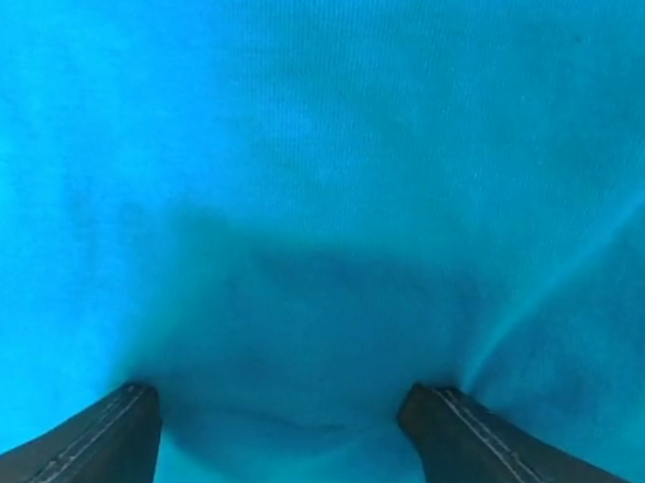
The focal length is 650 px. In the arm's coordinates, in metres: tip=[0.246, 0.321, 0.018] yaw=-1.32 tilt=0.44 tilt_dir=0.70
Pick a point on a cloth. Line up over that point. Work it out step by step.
Cloth: at (280, 171)
Going straight down, the gripper lands at: (285, 394)
Offset right in the picture ≈ 0.001 m
Offset up in the picture ≈ 0.053 m
Picture right, in the arm's axes = (cos(yaw), sin(yaw)) = (cos(-1.32), sin(-1.32)) = (0.248, -0.969)
Picture up, in the arm's axes = (-sin(yaw), cos(yaw)) = (0.969, 0.248)
Move = offset right * picture right + offset up * picture up = 0.001 * (0.248, -0.969) + 0.053 * (0.969, 0.248) = (0.052, 0.012) m
Goal = tip + move = (0.246, 0.321) + (0.052, 0.012) = (0.298, 0.333) m
Distance to move = sqrt(0.052^2 + 0.012^2) = 0.053 m
Already lined up (within 0.02 m)? 0.053 >= 0.02, so no
